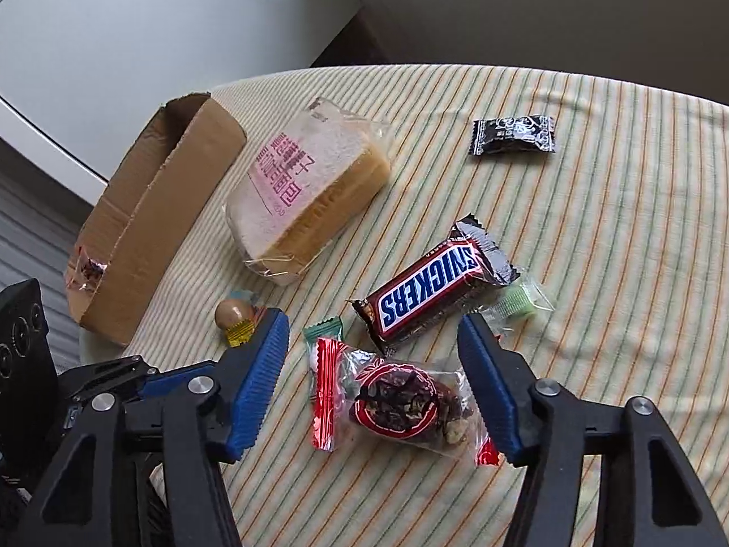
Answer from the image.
The breadth of the bagged bread at pixel (x=317, y=173) is about 11 centimeters.
The cardboard box at pixel (x=192, y=140) has a depth from the camera of 28 centimeters.
Measured in 3D, the distance from the cardboard box at pixel (x=192, y=140) to the small dark wrapper at pixel (x=509, y=132) is 26 centimeters.
